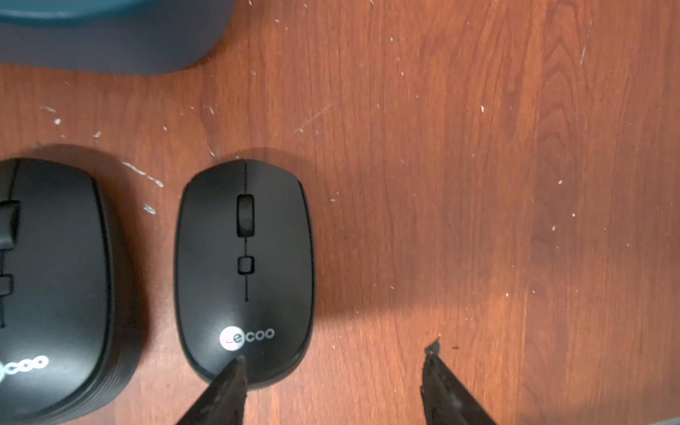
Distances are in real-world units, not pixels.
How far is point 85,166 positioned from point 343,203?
11.4 centimetres

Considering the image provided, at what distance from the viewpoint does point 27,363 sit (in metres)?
0.09

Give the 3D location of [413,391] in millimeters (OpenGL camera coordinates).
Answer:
(43, -98, -157)

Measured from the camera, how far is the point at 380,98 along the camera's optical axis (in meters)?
0.14

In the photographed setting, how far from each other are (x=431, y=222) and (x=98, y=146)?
0.16 meters

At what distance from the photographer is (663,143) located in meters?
0.20

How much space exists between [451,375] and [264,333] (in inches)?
2.72

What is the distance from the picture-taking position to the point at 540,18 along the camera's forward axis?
0.545 feet

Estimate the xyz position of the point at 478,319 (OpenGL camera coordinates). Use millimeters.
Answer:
(85, -61, -165)

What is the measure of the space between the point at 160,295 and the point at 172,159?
0.06 m

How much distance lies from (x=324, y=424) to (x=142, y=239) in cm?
12.7

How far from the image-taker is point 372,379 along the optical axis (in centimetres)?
15.1

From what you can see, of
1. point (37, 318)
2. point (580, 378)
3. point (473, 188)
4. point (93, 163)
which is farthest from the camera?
point (580, 378)

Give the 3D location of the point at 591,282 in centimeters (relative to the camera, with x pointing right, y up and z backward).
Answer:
(17.3, -4.5, -18.6)

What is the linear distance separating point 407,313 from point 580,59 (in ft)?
0.61

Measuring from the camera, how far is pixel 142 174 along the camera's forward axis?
0.12m

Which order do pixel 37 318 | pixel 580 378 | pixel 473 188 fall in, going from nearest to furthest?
pixel 37 318
pixel 473 188
pixel 580 378

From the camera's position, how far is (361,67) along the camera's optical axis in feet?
0.47

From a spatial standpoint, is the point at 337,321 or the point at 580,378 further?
the point at 580,378

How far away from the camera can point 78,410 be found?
10.1cm

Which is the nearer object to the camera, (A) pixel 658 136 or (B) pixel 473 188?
(B) pixel 473 188

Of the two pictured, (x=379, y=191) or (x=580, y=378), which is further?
(x=580, y=378)

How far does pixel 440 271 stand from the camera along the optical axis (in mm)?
158
